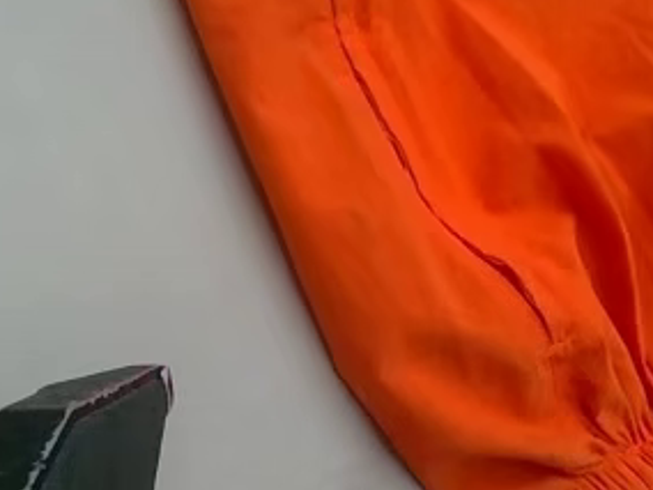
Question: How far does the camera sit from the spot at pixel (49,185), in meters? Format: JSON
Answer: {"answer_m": 0.173}

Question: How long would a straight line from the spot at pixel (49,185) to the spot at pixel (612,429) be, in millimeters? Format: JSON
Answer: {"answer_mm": 138}

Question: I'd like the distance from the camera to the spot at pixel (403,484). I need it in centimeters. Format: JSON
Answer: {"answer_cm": 19.9}

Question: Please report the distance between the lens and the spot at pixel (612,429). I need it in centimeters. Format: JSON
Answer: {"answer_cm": 21.3}

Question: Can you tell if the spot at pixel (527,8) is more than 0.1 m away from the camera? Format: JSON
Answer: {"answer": true}

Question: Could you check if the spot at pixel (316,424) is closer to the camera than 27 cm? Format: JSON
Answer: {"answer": true}

